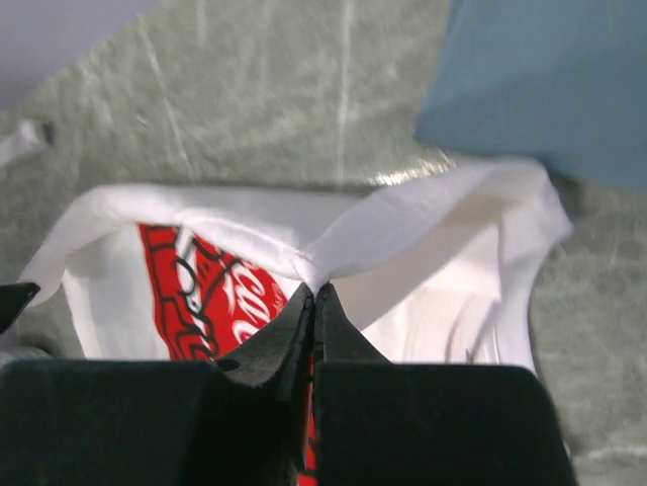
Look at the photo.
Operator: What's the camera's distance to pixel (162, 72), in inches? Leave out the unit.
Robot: 14.9
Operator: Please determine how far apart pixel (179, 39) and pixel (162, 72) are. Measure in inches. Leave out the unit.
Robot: 1.5
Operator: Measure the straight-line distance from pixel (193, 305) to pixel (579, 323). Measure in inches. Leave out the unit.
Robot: 13.7
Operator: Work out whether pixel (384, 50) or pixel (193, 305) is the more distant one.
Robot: pixel (193, 305)
